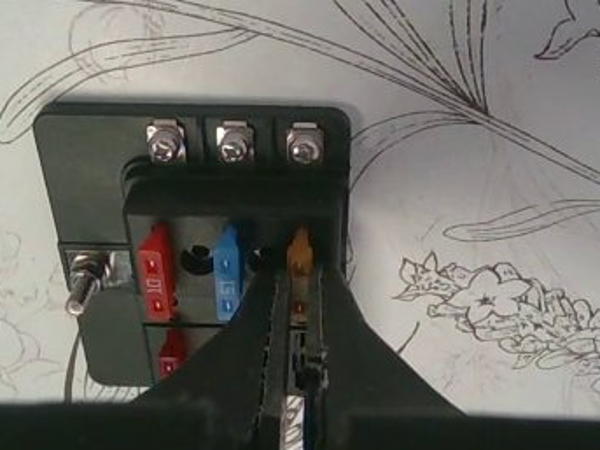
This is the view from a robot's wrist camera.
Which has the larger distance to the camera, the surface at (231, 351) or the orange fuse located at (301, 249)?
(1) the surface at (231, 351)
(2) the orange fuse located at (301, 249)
(2) the orange fuse located at (301, 249)
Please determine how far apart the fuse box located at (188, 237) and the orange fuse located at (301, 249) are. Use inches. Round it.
1 inch.
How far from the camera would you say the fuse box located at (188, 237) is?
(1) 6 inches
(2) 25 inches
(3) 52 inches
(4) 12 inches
(1) 6 inches
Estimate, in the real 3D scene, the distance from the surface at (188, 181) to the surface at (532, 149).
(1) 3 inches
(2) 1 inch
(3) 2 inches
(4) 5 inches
(1) 3 inches
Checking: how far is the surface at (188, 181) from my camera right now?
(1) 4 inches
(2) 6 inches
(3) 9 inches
(2) 6 inches
